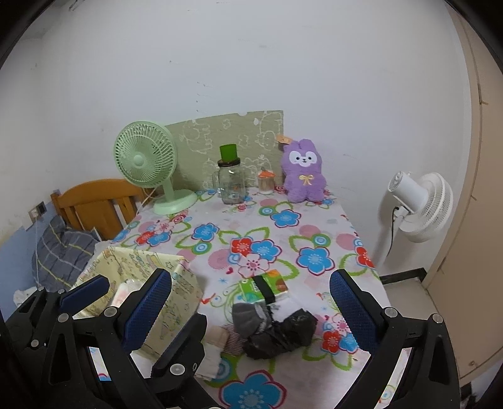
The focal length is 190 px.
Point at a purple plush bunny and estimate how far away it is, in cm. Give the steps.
Pixel: (303, 173)
Opposite edges: (283, 174), (321, 169)
Apparent size = sqrt((321 - 283)**2 + (174 - 169)**2) = 38 px
Real size ~ 12.4 cm
Distance from the camera = focal length * real size / apparent size = 190 * 12.4 / 38 = 62.0 cm
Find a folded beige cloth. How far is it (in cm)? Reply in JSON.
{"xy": [215, 346], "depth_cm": 22.7}
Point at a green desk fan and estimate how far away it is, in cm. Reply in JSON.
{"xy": [147, 164], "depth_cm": 48.4}
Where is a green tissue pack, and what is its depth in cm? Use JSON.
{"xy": [269, 282], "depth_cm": 31.2}
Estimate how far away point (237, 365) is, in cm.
21.0
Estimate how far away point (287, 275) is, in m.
0.351
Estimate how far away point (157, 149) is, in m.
0.472
